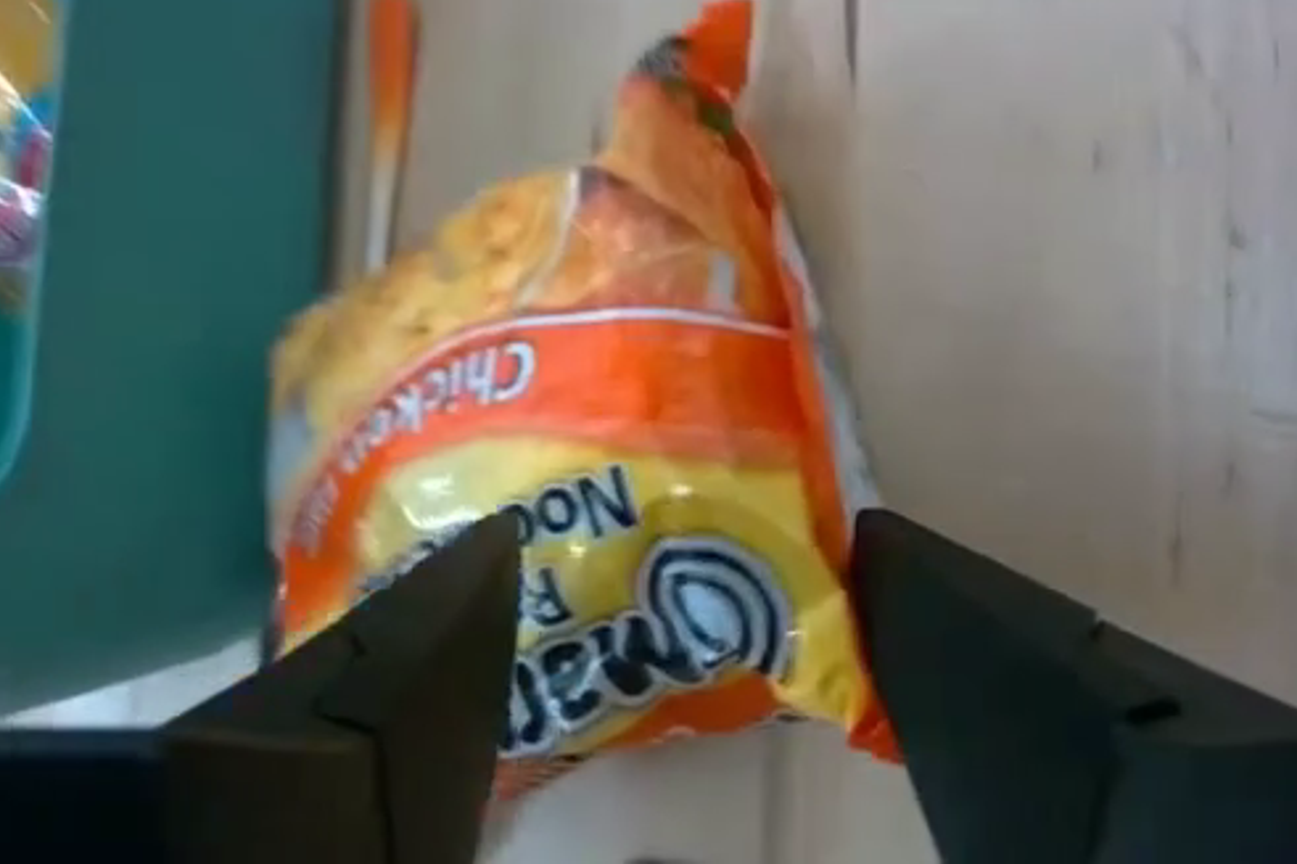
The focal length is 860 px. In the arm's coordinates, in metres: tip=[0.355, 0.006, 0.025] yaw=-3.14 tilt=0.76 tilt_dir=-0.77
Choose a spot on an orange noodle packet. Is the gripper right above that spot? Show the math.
Orange noodle packet: at (579, 495)
Going straight down, the gripper lands at: (688, 545)
Error right in the picture ≈ -0.011 m
Error up in the picture ≈ 0.006 m
Picture right, in the arm's axes = (cos(yaw), sin(yaw)) = (cos(-3.14), sin(-3.14)) = (-1.000, -0.002)
Picture up, in the arm's axes = (-sin(yaw), cos(yaw)) = (0.002, -1.000)
Move = error right × picture right + error up × picture up = -0.011 × (-1.000, -0.002) + 0.006 × (0.002, -1.000) = (0.011, -0.006) m
Goal = tip + move = (0.355, 0.006) + (0.011, -0.006) = (0.366, 0.000) m
Distance to move = √(0.011² + (-0.006)²) = 0.013 m
Lined up (within 0.02 m)? 0.013 < 0.02, so yes
